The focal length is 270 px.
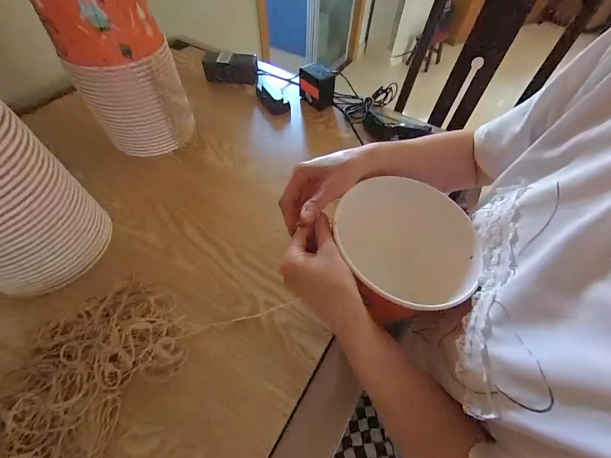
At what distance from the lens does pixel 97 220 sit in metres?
0.399

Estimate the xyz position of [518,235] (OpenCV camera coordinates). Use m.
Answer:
(0.194, 0.005, 0.244)

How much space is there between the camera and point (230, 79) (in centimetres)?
67.9

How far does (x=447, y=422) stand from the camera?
0.245 meters

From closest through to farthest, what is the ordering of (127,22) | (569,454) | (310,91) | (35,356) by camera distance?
(569,454), (35,356), (127,22), (310,91)

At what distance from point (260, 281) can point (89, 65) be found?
41.4 centimetres

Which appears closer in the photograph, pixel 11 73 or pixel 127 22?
pixel 127 22

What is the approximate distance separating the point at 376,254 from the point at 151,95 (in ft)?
1.557

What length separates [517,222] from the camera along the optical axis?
0.818ft

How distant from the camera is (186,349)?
340 mm

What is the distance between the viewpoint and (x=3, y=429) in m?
0.268

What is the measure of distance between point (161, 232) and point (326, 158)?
0.984ft

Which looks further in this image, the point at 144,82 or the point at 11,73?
the point at 11,73

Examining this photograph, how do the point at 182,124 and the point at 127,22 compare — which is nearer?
the point at 127,22

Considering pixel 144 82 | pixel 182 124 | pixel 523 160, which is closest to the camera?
pixel 523 160

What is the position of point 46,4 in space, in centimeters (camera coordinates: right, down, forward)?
(-33.1, -28.8, 34.9)

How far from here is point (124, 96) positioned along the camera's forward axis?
17.71 inches

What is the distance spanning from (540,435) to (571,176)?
0.194m

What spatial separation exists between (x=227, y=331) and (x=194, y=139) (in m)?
0.395

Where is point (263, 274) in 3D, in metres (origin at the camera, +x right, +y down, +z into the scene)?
(-0.062, 0.067, 0.403)

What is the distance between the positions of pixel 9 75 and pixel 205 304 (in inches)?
30.06

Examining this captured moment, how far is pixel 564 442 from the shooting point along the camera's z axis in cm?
15.5

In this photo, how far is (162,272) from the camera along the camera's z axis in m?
0.396
